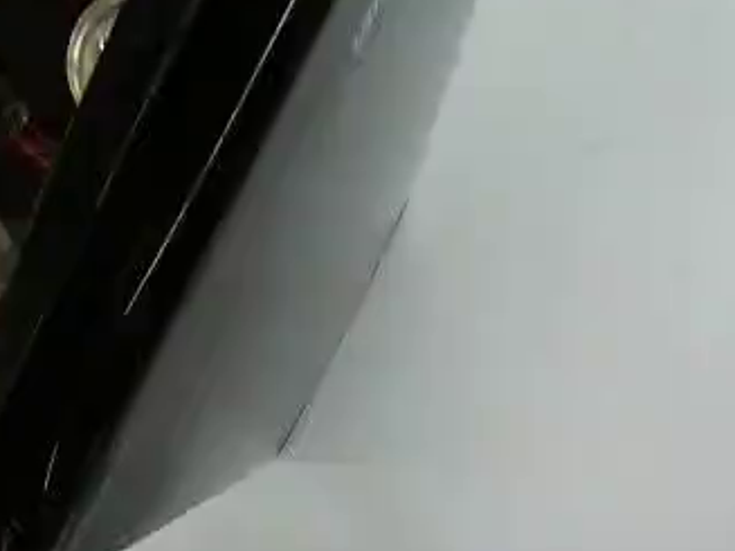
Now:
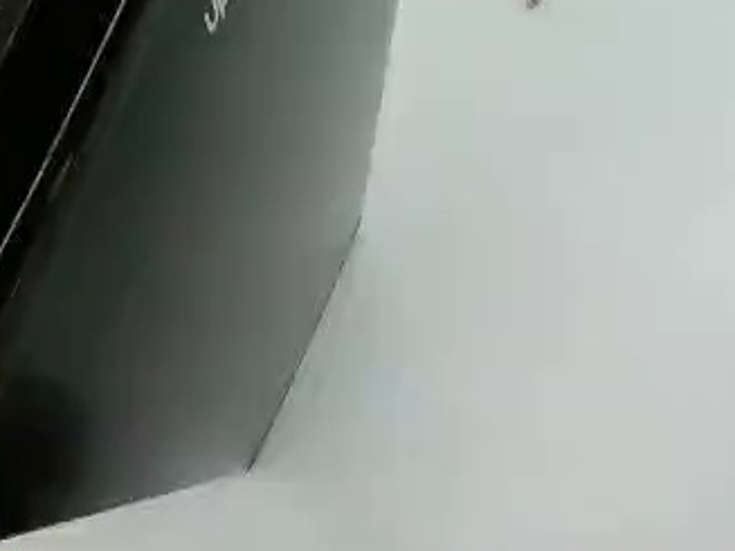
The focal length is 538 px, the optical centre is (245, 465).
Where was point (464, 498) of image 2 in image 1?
[491, 495]
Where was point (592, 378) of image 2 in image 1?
[632, 382]
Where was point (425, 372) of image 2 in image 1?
[462, 365]
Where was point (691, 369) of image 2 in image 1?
[734, 378]
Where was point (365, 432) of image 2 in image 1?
[396, 423]
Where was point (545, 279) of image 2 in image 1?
[593, 276]
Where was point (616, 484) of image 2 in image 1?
[647, 490]
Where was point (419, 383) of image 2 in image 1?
[455, 376]
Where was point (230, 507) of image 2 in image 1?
[256, 490]
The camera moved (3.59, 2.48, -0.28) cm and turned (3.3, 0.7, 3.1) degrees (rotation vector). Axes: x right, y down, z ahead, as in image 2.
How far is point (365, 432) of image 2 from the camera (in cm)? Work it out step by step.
Match in image 1: (396, 423)
Lens distortion: small
Without the rotation = (396, 423) rotated by (-3.3, -0.7, -3.1) degrees = (387, 446)
Shift in x = 387 - 365 = 22 px
Pixels from centre = 387 - 245 = 142 px
Depth = (focal length * move right - pixels from centre * move ahead) / shift = (538 * 3.59 - 142 * (-0.28)) / 22 = (1931.42 - (-39.76)) / 22 = 1971.18 / 22 = 89.6 cm
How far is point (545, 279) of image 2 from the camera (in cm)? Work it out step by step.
Match in image 1: (593, 276)
Lens distortion: small
Without the rotation = (593, 276) rotated by (-3.3, -0.7, -3.1) degrees = (568, 294)
Shift in x = 568 - 545 = 23 px
Pixels from centre = 568 - 245 = 323 px
Depth = (focal length * move right - pixels from centre * move ahead) / shift = (538 * 3.59 - 323 * (-0.28)) / 23 = (1931.42 - (-90.44)) / 23 = 2021.86 / 23 = 87.9 cm
